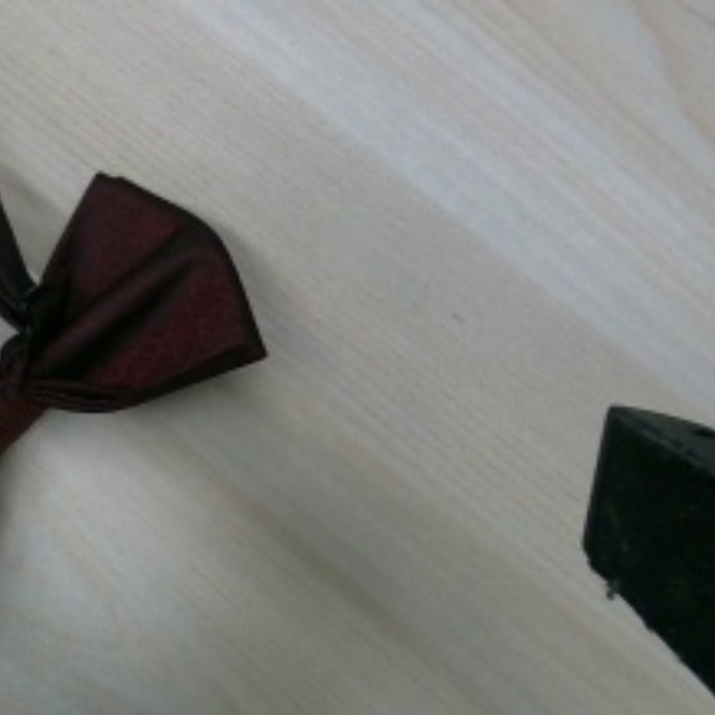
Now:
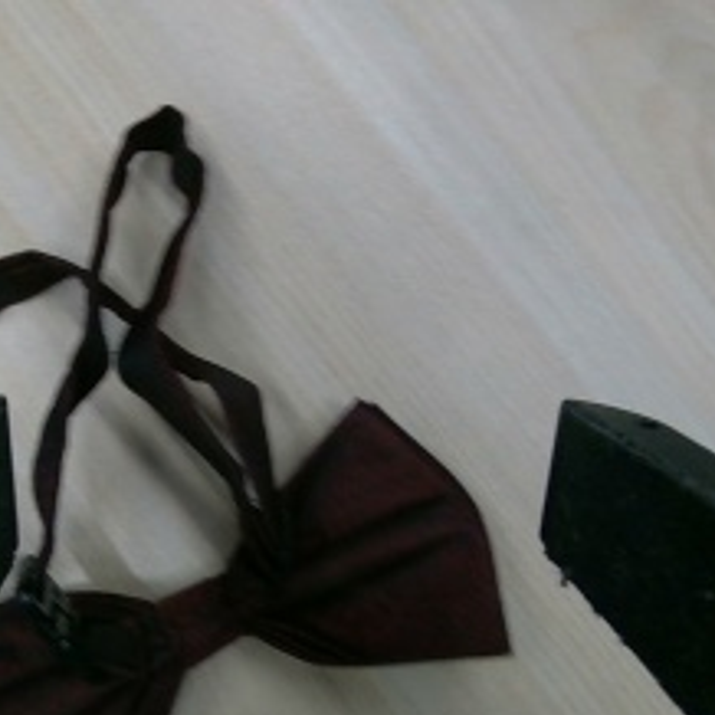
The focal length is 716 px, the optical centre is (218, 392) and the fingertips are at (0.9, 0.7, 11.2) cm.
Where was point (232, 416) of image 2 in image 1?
out of view
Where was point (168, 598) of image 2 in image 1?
out of view
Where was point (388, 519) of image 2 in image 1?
[135, 266]
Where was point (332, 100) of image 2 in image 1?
out of view
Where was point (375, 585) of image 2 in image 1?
[138, 330]
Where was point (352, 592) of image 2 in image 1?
[117, 342]
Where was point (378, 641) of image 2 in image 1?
[145, 374]
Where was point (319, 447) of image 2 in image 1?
[69, 223]
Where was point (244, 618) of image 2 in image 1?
[14, 384]
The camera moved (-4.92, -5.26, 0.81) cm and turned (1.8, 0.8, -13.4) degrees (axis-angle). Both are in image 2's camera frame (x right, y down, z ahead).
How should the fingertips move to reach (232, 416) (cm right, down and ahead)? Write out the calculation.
Same point in image 1: out of view, so can't triangulate
Depth: about 14.4 cm
Right of the camera = (x - centre x) * depth / focal length = (232 - 218) * 14.4 / 716 = 0.3 cm
Down from the camera = (y - centre y) * depth / focal length = (416 - 392) * 14.4 / 716 = 0.5 cm
From the fingertips = (right, down, depth) - fingertips = (0.3, 0.5, 14.4) - (0.9, 0.7, 11.2) = (-0.6, -0.2, 3.2) cm
Between the fingers? no
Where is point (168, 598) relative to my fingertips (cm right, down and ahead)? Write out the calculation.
Same point in image 1: out of view, so can't triangulate
Depth: about 15.3 cm
Right of the camera = (x - centre x) * depth / focal length = (168 - 218) * 15.3 / 716 = -1.1 cm
Down from the camera = (y - centre y) * depth / focal length = (598 - 392) * 15.3 / 716 = 4.4 cm
From the fingertips = (right, down, depth) - fingertips = (-1.1, 4.4, 15.3) - (0.9, 0.7, 11.2) = (-2.0, 3.7, 4.1) cm
Between the fingers? no
